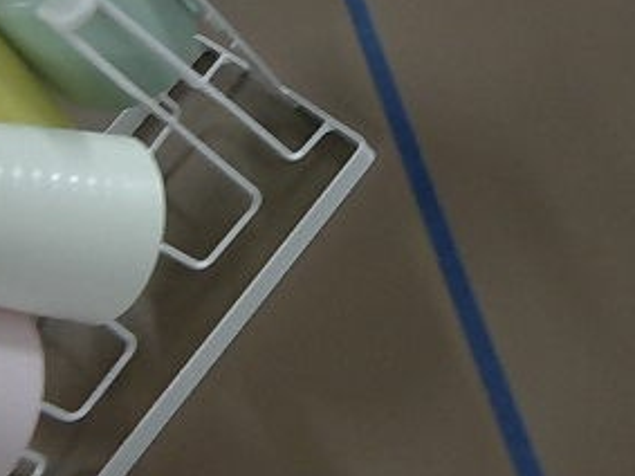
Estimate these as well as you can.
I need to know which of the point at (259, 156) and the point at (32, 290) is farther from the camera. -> The point at (259, 156).
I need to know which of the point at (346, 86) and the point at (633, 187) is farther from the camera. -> The point at (346, 86).
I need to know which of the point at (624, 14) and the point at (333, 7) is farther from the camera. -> The point at (333, 7).
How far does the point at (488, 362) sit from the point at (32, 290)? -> 174 millimetres.
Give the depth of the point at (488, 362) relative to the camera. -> 417 millimetres.
